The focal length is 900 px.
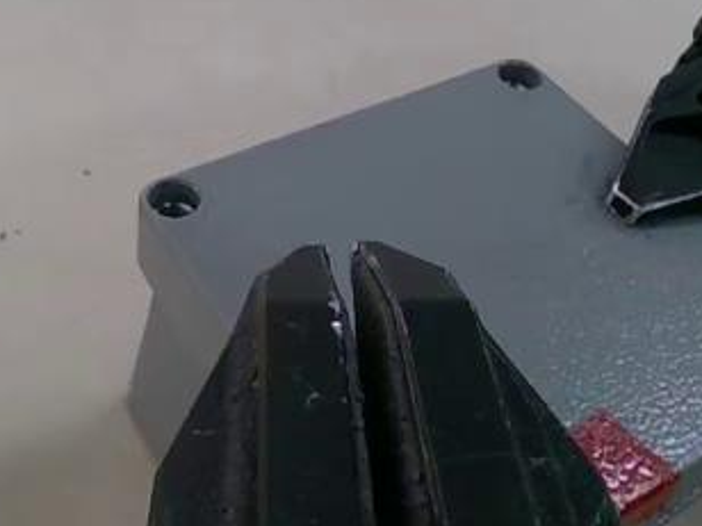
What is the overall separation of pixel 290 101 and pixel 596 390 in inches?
5.40

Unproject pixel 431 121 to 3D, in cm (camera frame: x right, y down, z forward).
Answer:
(1.3, -2.3, 14.4)

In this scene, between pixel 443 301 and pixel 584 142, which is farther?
pixel 584 142

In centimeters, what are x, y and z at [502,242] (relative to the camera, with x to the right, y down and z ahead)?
(2.1, -0.3, 13.1)

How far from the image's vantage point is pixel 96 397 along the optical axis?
0.163 m

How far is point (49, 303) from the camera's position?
0.560ft

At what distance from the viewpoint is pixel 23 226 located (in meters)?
0.179

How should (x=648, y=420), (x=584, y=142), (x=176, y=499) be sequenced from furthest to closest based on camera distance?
1. (x=584, y=142)
2. (x=648, y=420)
3. (x=176, y=499)

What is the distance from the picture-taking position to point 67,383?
162 mm

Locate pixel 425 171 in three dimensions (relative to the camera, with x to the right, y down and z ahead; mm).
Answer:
(11, -14, 137)

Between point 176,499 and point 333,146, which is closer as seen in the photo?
point 176,499

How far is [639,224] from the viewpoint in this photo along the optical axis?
137 millimetres

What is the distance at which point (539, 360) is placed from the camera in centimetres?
11.8

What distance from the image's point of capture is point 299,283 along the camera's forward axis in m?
0.085

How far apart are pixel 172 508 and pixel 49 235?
0.128m

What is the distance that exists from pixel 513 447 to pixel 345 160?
7.5 cm

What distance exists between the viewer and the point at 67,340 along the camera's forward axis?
16.7 centimetres

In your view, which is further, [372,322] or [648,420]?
[648,420]

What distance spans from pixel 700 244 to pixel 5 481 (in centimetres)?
11.6

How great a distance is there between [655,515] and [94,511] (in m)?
0.088

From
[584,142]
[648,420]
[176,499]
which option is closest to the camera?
[176,499]

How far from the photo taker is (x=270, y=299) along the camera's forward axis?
0.264 ft
